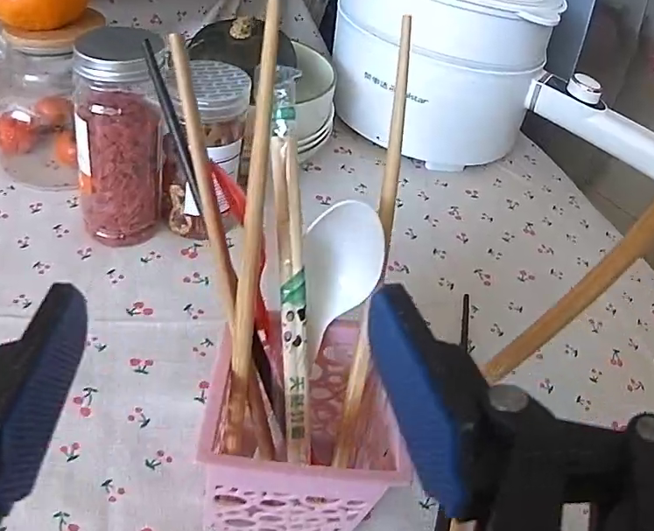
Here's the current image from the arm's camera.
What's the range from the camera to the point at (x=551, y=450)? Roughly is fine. Approx. 3 inches.
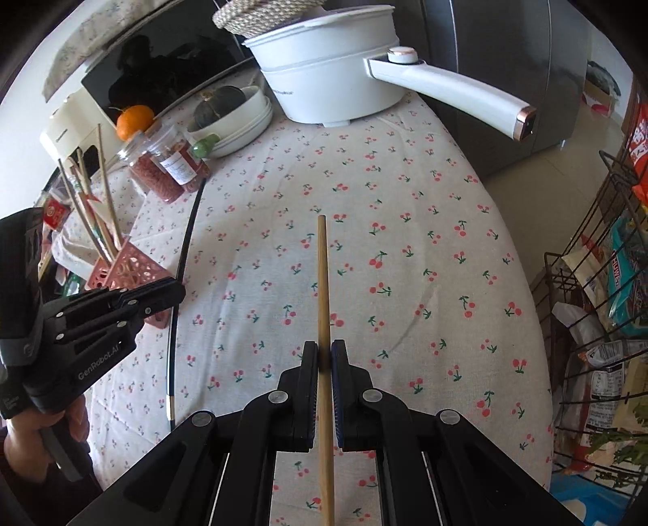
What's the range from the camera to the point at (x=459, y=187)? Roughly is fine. Approx. 9 inches.
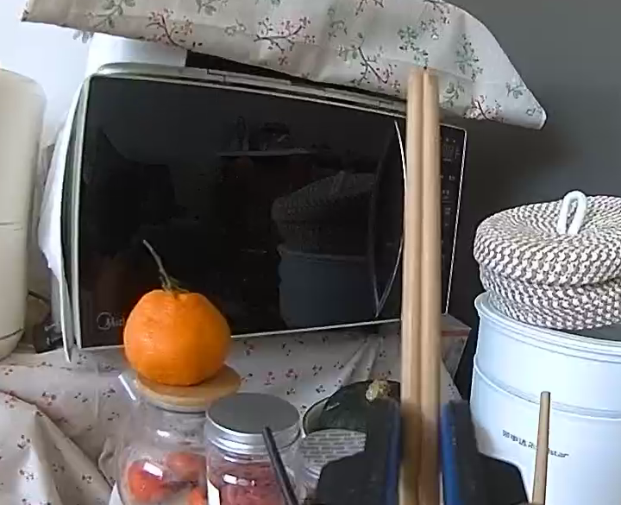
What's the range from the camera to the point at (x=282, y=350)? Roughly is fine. Approx. 23 inches.
